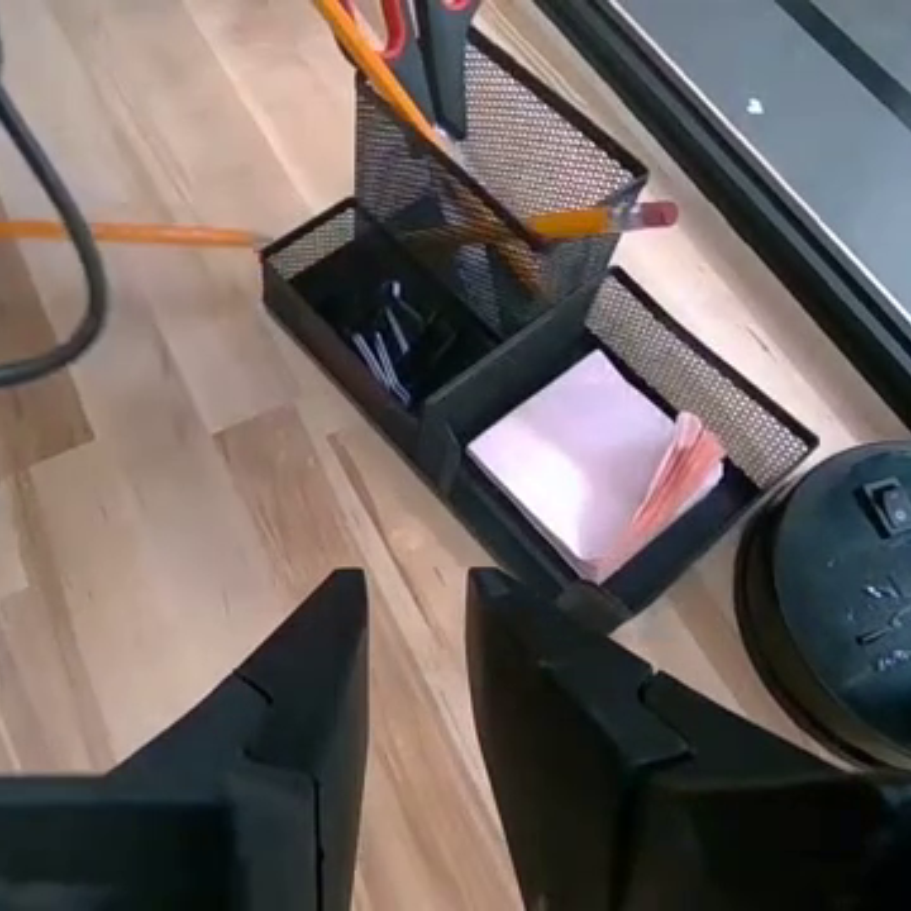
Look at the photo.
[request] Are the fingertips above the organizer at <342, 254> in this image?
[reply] No.
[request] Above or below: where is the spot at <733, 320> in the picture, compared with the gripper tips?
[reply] Above.
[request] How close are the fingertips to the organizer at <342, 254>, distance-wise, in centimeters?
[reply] 27.8 centimeters.
